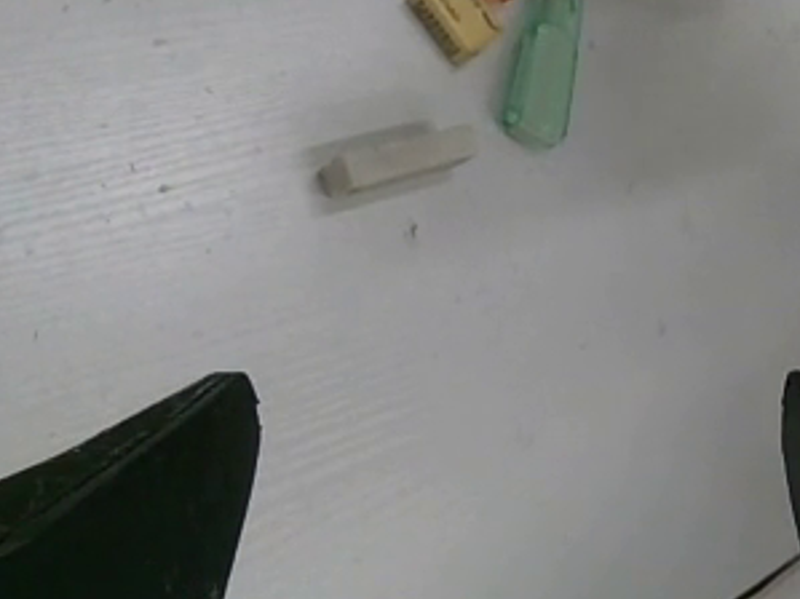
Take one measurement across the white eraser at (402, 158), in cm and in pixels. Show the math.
Actual size ~ 5.7 cm
Opposite edges: (322, 178), (473, 141)
Size in pixels = sqrt((473 - 322)**2 + (178 - 141)**2) = 155 px
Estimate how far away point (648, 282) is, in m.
0.442
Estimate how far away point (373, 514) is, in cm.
34.7
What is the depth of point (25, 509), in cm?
9.4
